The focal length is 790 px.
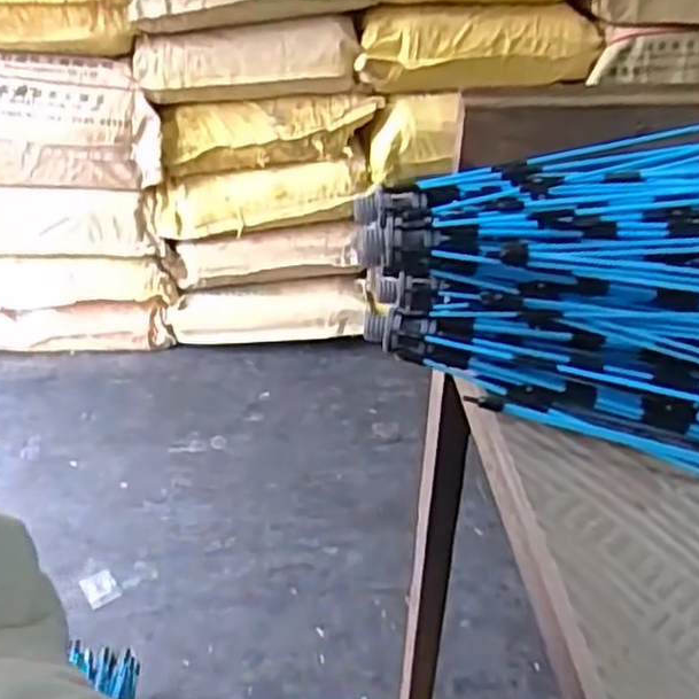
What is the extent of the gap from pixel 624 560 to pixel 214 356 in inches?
52.19

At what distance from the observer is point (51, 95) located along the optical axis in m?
1.32

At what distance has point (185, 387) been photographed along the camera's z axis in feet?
5.00

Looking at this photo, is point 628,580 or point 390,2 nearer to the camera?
point 628,580

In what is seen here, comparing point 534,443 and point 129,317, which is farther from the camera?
point 129,317

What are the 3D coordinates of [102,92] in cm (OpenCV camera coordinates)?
(-42.8, -44.6, 133.5)

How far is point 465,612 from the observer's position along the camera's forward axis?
3.839ft

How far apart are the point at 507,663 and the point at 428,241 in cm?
88.7

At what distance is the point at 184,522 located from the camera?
4.255 feet

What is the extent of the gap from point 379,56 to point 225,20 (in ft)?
0.88

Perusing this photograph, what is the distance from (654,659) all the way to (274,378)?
1.27 metres

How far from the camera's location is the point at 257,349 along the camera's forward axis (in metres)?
1.60

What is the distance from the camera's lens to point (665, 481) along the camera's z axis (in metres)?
0.36

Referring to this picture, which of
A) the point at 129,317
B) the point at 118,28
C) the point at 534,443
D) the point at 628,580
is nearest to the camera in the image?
the point at 628,580

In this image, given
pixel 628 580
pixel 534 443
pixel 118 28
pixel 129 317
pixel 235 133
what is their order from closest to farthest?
pixel 628 580
pixel 534 443
pixel 118 28
pixel 235 133
pixel 129 317

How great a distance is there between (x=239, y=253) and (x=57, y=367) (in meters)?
0.43

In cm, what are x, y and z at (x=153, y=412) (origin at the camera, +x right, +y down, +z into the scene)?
(-36.9, 11.6, 147.5)

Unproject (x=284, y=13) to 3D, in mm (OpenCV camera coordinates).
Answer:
(-113, -574, 1319)

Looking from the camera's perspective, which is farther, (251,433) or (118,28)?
(251,433)

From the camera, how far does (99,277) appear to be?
1495mm

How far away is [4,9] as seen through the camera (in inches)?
48.10

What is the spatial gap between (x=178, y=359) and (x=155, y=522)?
0.38m

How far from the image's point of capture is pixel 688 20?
1354mm
